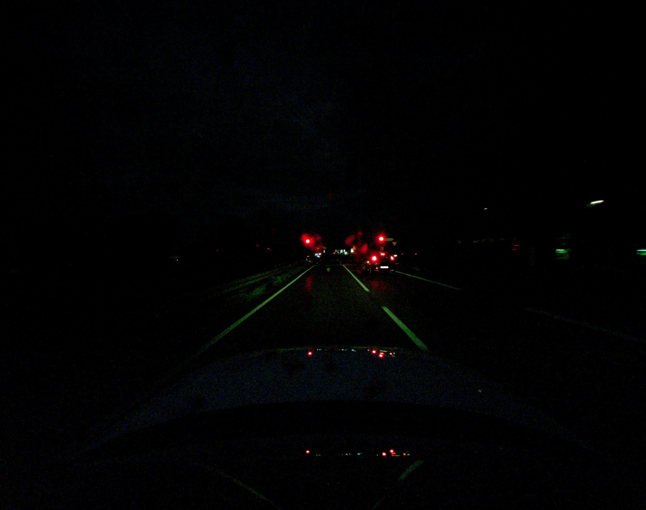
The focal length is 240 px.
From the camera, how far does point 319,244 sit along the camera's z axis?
6010 cm

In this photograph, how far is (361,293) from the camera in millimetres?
8816

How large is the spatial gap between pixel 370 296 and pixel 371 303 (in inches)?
42.0

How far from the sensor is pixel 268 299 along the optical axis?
8.06m

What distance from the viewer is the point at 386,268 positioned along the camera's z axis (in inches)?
603

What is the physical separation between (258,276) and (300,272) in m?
8.00

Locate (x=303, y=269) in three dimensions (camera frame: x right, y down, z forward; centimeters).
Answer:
(-213, 142, 2120)

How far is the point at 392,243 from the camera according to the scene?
34.8 meters

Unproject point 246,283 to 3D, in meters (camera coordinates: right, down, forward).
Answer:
(-2.91, 1.05, 8.73)

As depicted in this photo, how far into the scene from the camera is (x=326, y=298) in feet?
26.6

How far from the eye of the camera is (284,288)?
10526mm

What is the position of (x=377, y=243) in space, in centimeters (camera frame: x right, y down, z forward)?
(728, -141, 3485)

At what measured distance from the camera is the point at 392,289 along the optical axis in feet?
31.8

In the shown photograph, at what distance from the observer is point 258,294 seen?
8.37 meters
